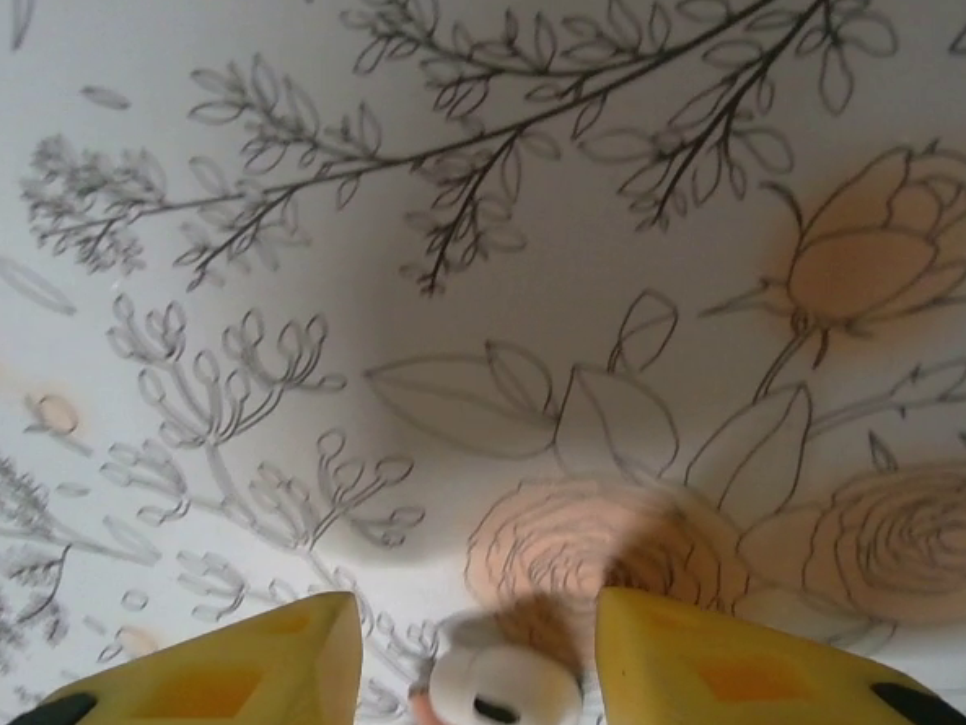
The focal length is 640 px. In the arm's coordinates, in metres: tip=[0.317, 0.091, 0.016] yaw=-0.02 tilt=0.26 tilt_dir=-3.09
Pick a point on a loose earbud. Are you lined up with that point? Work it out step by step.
Loose earbud: at (507, 694)
Going straight down, the gripper lands at: (487, 591)
Offset right in the picture ≈ 0.004 m
Offset up in the picture ≈ -0.013 m
Picture right, in the arm's axes = (cos(yaw), sin(yaw)) = (cos(-0.02), sin(-0.02)) = (1.000, -0.020)
Picture up, in the arm's axes = (-sin(yaw), cos(yaw)) = (0.020, 1.000)
Move = offset right × picture right + offset up × picture up = 0.004 × (1.000, -0.020) + (-0.013) × (0.020, 1.000) = (0.004, -0.013) m
New position = tip + move = (0.317, 0.091) + (0.004, -0.013) = (0.321, 0.078) m
Length of the move = √(0.004² + (-0.013)²) = 0.014 m
Lined up (within 0.02 m)? 0.014 < 0.02, so yes
